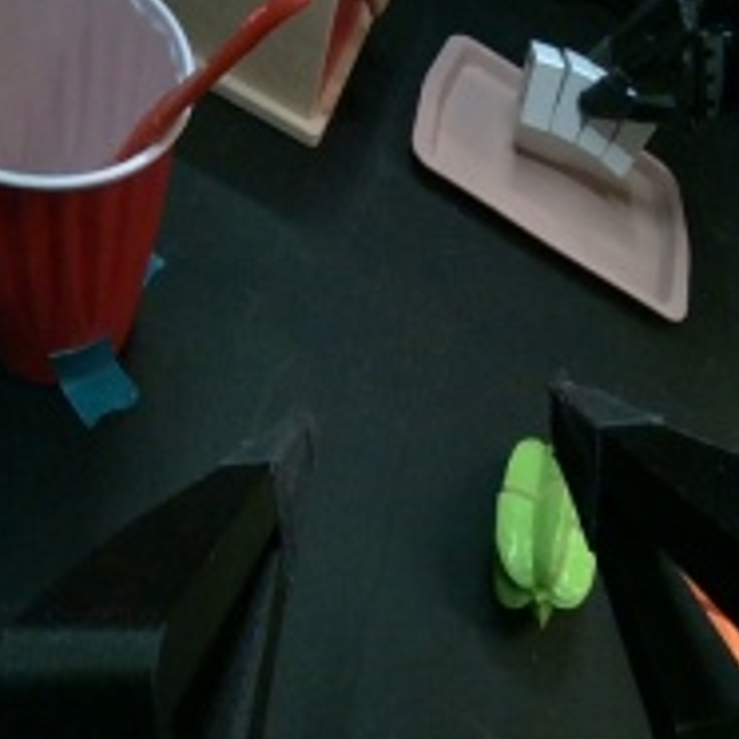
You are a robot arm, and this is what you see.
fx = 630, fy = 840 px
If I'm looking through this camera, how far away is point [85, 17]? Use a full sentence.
The estimated depth of point [85, 17] from the camera is 22.5 centimetres.
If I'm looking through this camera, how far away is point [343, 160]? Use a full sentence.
The estimated depth of point [343, 160] from the camera is 36.2 centimetres.
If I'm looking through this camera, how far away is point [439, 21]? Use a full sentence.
The estimated depth of point [439, 21] from the camera is 46.3 centimetres.
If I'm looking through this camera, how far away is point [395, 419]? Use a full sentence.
The estimated depth of point [395, 419] from the camera is 29.4 centimetres.
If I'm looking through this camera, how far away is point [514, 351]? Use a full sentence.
The estimated depth of point [514, 351] from the camera is 33.6 centimetres.
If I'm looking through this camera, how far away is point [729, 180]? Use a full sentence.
The estimated depth of point [729, 180] from the camera is 49.6 centimetres.
